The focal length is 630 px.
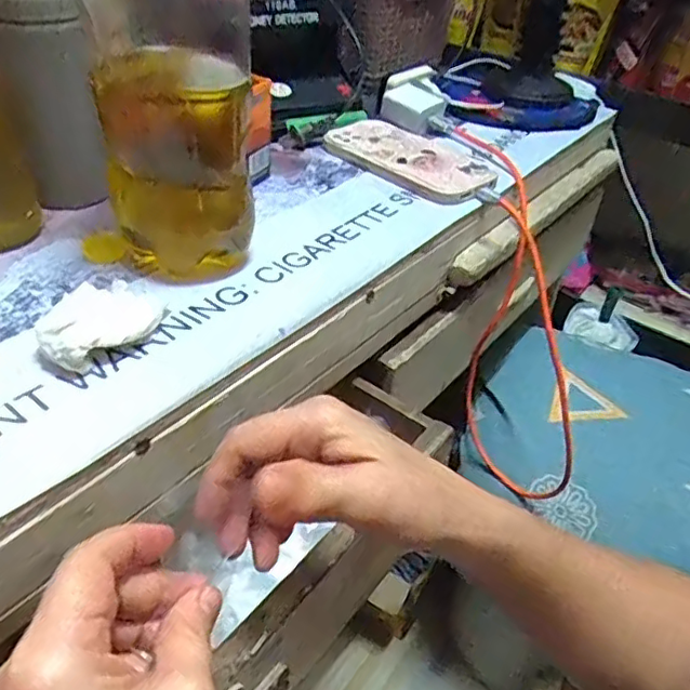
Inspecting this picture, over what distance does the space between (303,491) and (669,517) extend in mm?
557

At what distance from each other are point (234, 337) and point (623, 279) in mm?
816

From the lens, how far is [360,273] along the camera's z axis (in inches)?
17.99

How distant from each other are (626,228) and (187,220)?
0.711 m

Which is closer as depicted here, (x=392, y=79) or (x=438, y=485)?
(x=438, y=485)

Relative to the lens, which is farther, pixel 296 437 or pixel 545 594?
pixel 545 594

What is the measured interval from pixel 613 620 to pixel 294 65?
582mm

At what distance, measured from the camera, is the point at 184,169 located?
38.8cm

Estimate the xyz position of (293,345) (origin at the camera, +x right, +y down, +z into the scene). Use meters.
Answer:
(-0.034, 0.000, 0.413)

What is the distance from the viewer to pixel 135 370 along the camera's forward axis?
35.6 centimetres

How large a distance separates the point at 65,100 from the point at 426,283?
12.65 inches

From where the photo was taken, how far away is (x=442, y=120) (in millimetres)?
680

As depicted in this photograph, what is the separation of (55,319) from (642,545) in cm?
58.7

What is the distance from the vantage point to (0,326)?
37.5 cm

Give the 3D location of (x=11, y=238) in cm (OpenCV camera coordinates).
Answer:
(-23.2, -7.4, 43.6)

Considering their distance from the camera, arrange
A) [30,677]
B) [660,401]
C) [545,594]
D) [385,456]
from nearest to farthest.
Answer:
[30,677] < [385,456] < [545,594] < [660,401]

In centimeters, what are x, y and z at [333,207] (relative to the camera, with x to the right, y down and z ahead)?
(-1.0, -11.7, 53.2)

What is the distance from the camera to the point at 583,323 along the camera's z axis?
93.9cm

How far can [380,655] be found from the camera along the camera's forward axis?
977 mm

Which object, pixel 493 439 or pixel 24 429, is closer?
pixel 24 429

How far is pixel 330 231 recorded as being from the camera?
19.58 inches

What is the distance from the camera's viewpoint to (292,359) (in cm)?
42.0

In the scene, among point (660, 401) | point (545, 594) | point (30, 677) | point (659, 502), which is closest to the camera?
point (30, 677)
